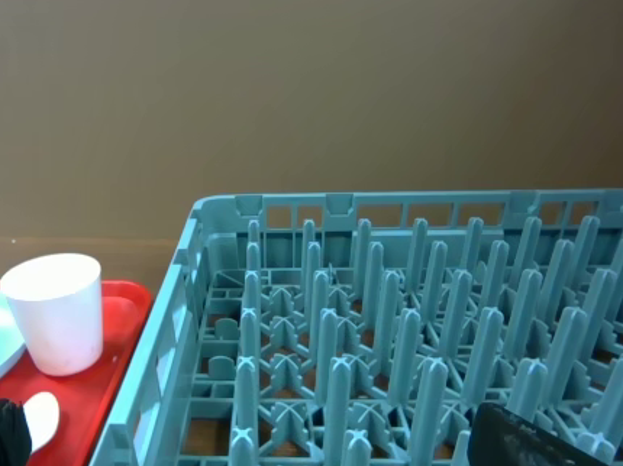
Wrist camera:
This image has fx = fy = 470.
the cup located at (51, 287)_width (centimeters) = 6
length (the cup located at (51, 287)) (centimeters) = 10
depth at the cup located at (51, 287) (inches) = 15
